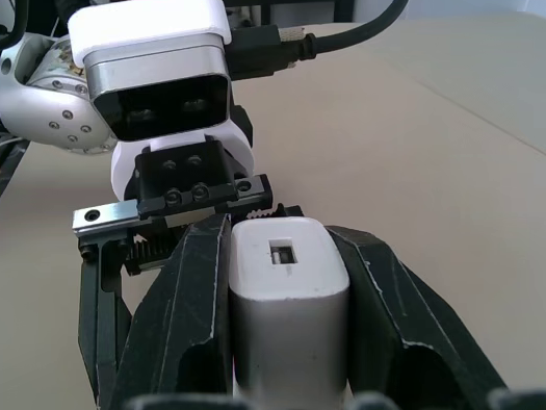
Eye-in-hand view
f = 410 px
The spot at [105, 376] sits 11.0 cm from the camera.
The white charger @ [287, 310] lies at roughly 7.2 cm from the camera.
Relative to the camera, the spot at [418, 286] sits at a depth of 7.0 cm.
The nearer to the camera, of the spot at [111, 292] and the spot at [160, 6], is the spot at [160, 6].
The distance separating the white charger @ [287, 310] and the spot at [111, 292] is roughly 8.7 cm.
